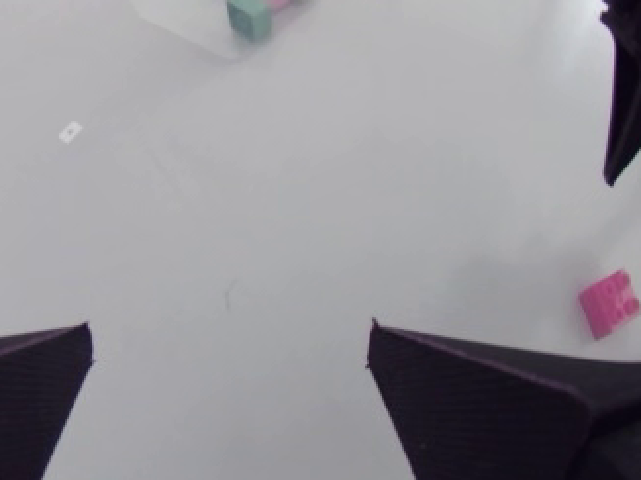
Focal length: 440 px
Which has more distance from the camera: the point at (498, 220) or the point at (326, 471)?
=> The point at (498, 220).
Which has more distance from the camera: the point at (461, 251) or the point at (351, 73)?
=> The point at (351, 73).
Estimate how far the point at (328, 361) lies from the point at (498, 220) in the physical scene. A rough figure will do.
=> Approximately 137 millimetres.
